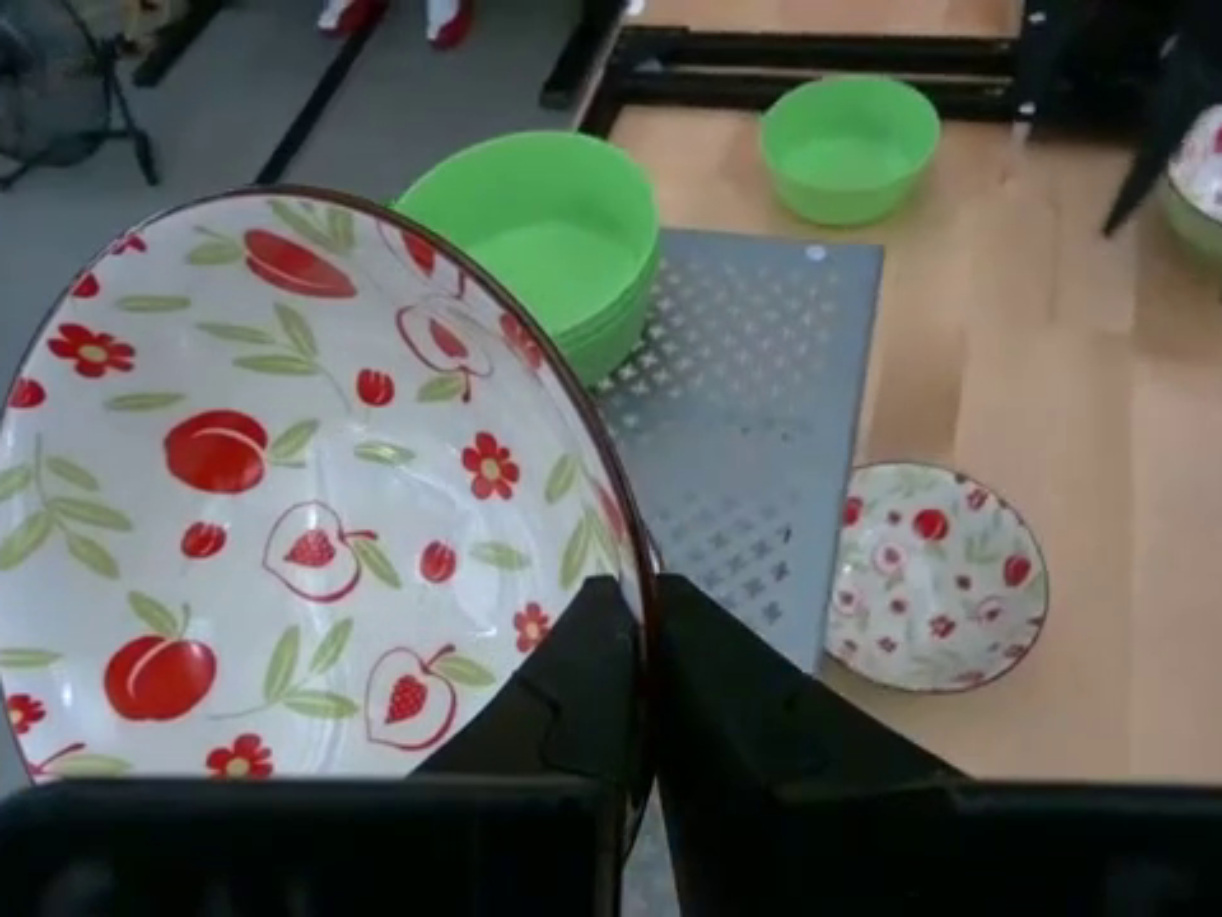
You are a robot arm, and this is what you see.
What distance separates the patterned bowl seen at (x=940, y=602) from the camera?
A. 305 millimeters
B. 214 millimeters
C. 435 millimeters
C

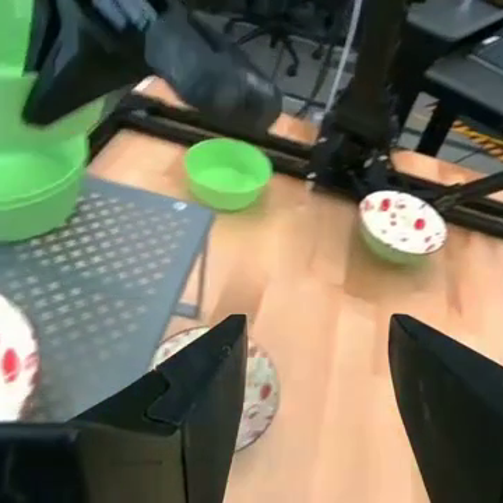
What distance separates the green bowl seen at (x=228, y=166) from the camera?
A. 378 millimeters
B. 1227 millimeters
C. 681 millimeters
C

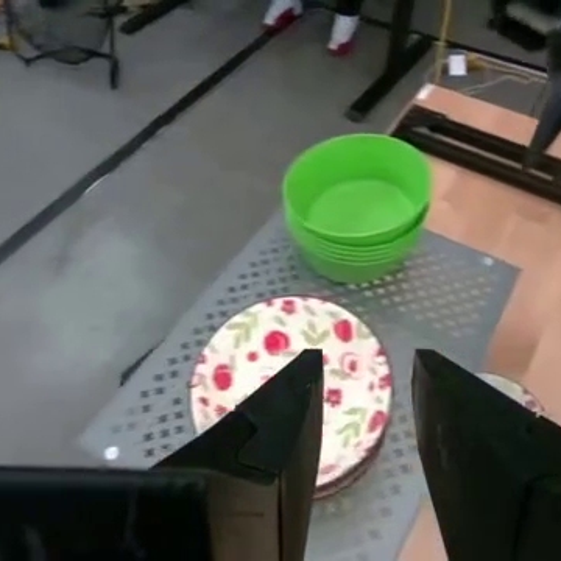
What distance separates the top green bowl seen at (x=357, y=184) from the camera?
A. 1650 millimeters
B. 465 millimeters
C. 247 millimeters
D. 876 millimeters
B

